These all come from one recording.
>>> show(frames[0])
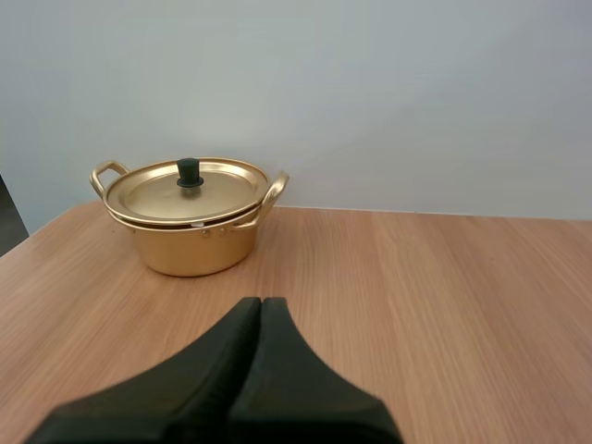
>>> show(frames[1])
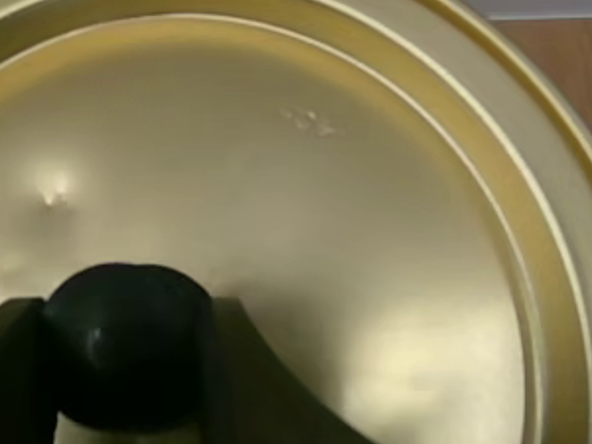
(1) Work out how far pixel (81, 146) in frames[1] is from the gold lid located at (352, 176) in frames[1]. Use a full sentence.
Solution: Between pixel (81, 146) in frames[1] and the gold lid located at (352, 176) in frames[1], the distance is 2.3 in.
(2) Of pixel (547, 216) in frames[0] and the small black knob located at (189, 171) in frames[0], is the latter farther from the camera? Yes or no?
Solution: No
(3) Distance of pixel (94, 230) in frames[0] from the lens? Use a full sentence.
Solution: The camera sees pixel (94, 230) in frames[0] at a depth of 17.6 in.
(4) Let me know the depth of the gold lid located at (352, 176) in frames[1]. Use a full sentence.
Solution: The gold lid located at (352, 176) in frames[1] lies at roughly 6.3 in from the camera.
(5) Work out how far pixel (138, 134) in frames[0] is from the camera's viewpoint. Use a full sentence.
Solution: In camera coordinates, pixel (138, 134) in frames[0] has a depth of 18.5 in.
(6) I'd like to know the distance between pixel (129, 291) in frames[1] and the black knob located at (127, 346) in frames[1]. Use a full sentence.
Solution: The real-world distance between pixel (129, 291) in frames[1] and the black knob located at (127, 346) in frames[1] is approximately 0.3 in.
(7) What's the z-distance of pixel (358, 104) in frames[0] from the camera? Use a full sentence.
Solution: Relative to the camera, pixel (358, 104) in frames[0] sits at a depth of 16.9 in.
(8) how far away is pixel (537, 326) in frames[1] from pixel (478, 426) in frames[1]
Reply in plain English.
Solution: Straight-line distance, pixel (478, 426) in frames[1] to pixel (537, 326) in frames[1]: 0.8 in.
